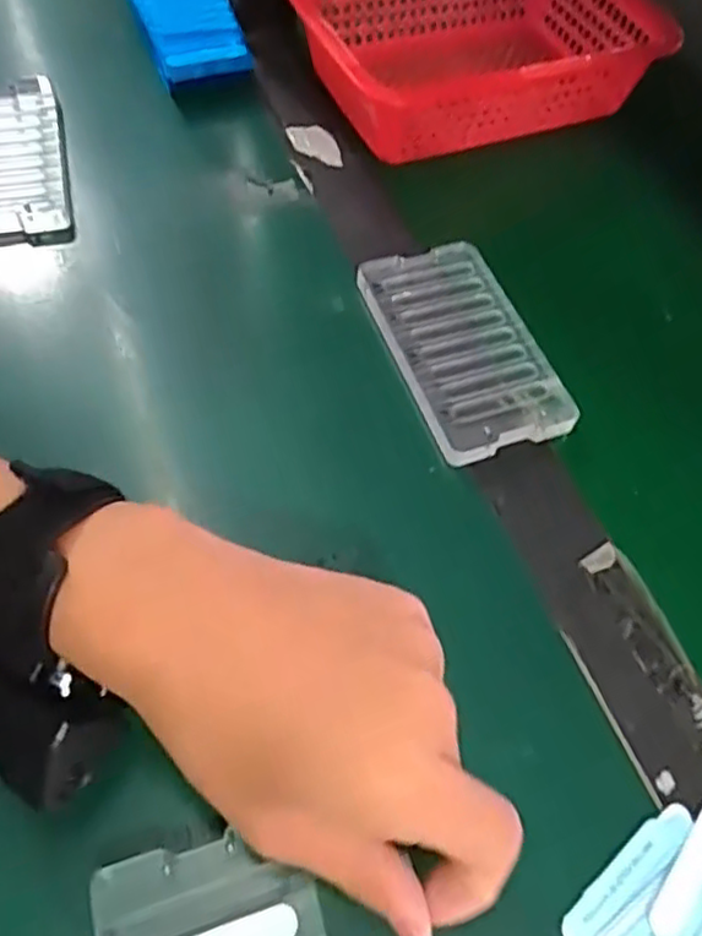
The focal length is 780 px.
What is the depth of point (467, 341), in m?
0.387
